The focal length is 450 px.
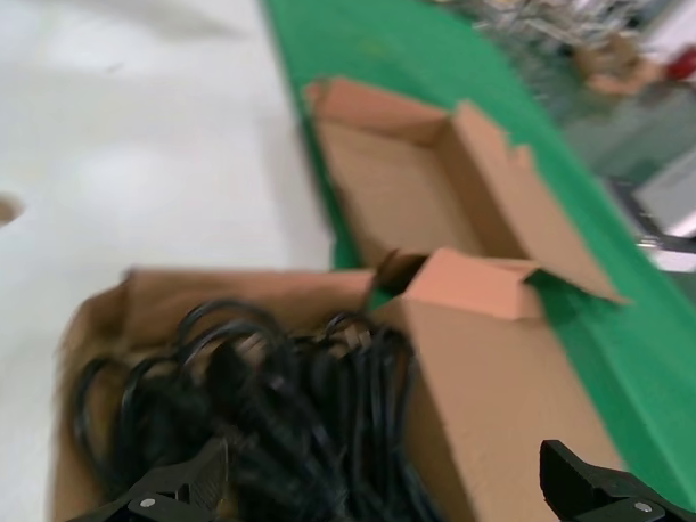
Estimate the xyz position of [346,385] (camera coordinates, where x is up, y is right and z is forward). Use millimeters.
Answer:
(-84, -1, 299)

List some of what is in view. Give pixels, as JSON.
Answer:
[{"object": "cables", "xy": [267, 410]}]

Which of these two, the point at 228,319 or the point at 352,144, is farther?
the point at 352,144

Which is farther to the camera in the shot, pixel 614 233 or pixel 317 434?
pixel 614 233

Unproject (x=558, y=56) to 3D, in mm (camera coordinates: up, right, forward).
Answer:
(2089, 2152, 4524)

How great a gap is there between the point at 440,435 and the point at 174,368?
0.600ft

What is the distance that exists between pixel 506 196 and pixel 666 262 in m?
2.16

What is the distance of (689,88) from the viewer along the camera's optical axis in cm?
554.0

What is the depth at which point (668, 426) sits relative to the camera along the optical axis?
0.46 m

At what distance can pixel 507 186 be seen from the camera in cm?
58.2

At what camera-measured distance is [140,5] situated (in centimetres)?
52.7

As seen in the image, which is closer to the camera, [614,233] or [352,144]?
[352,144]

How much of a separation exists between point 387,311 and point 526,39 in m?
4.95

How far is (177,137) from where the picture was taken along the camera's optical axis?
1.386 ft

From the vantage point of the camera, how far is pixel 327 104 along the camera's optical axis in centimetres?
51.6

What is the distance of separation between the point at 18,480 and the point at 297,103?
44.9 cm

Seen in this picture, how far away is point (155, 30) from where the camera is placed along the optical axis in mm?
510

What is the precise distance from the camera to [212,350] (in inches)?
11.62
